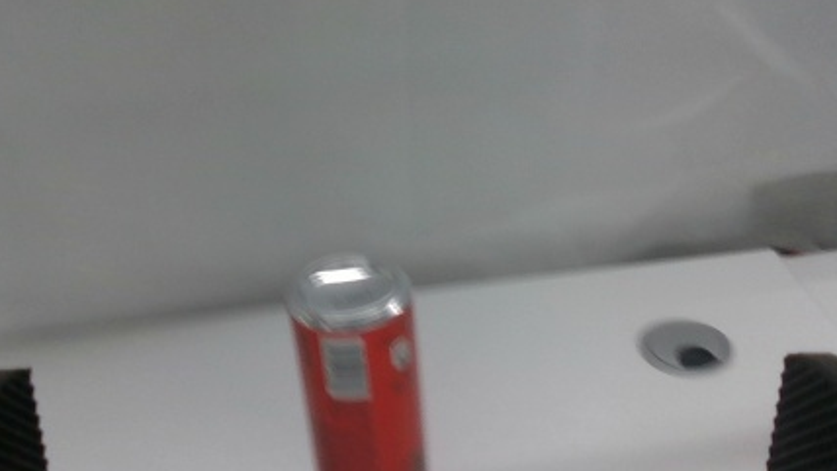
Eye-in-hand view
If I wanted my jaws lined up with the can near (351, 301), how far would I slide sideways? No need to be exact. Left by 0.02 m.
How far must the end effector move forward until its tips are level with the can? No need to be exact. ~0.23 m.
